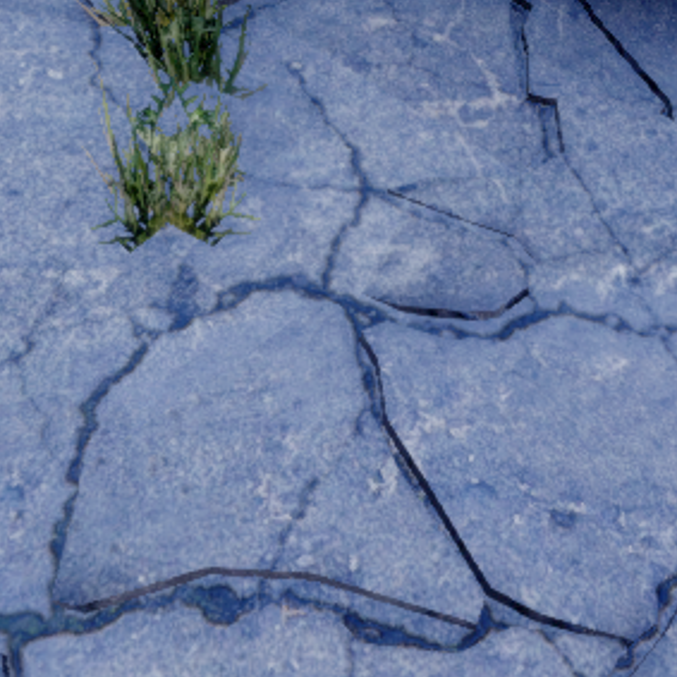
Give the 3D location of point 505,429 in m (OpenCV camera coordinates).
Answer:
(0.44, 0.23, 1.99)

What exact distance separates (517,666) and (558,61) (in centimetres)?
220

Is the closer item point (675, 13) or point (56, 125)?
point (56, 125)

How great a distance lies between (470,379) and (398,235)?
21.9 inches

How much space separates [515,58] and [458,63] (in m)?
0.28

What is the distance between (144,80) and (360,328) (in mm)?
1187

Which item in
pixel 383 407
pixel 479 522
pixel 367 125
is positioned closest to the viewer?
pixel 479 522

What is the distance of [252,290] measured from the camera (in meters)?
2.27

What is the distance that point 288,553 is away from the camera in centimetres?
181

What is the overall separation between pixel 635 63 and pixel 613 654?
2271mm

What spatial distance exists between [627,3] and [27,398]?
9.11ft

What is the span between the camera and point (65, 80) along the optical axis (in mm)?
2626

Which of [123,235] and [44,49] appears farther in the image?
[44,49]

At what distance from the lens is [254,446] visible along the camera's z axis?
1.99 m

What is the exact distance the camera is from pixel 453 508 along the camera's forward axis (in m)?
1.84

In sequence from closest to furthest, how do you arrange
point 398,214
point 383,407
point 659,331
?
point 383,407
point 659,331
point 398,214

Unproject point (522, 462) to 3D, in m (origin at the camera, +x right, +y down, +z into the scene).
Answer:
(0.47, 0.31, 1.93)

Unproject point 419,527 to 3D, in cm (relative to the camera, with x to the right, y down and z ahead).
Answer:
(20, 42, 181)

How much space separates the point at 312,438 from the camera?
1.98m

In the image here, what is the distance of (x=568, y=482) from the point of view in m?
1.91

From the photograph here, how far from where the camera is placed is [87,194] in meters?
2.41

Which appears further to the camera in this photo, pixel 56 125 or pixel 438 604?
pixel 56 125

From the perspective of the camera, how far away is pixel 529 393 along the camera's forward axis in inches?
81.4
